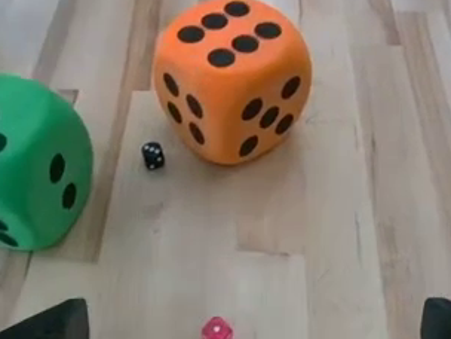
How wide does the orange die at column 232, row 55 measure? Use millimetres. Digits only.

101

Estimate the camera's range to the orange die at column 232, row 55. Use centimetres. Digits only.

28.8

